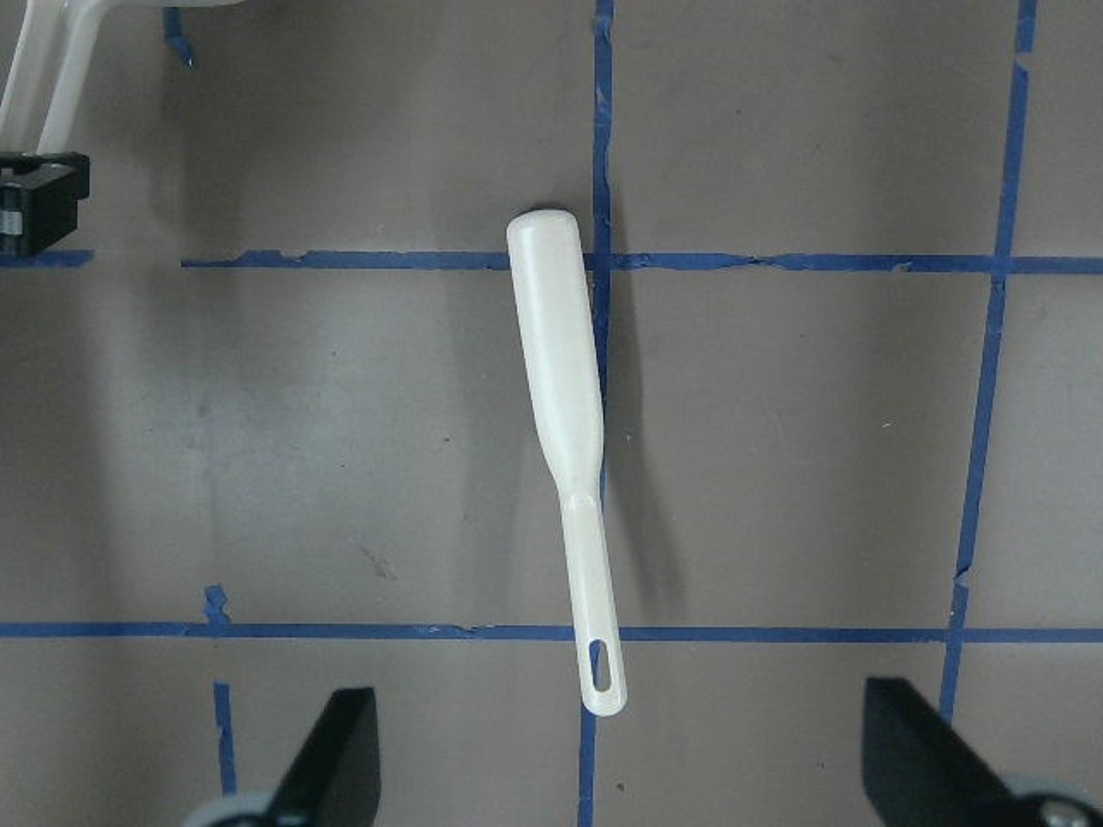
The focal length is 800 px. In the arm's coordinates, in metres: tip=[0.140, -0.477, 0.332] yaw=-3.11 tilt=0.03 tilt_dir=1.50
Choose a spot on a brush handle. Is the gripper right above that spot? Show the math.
Brush handle: pixel (545, 248)
Going straight down, the gripper lands at: (579, 445)
Error right in the picture ≈ -0.017 m
Error up in the picture ≈ 0.109 m
Picture right, in the arm's axes = (cos(yaw), sin(yaw)) = (cos(-3.11), sin(-3.11)) = (-1.000, -0.032)
Picture up, in the arm's axes = (-sin(yaw), cos(yaw)) = (0.032, -1.000)
Move = error right × picture right + error up × picture up = -0.017 × (-1.000, -0.032) + 0.109 × (0.032, -1.000) = (0.020, -0.108) m
Goal = tip + move = (0.140, -0.477) + (0.020, -0.108) = (0.160, -0.585) m
Distance to move = √(0.020² + (-0.108)²) = 0.110 m
Lined up (within 0.02 m)? 0.110 ≥ 0.02, so no
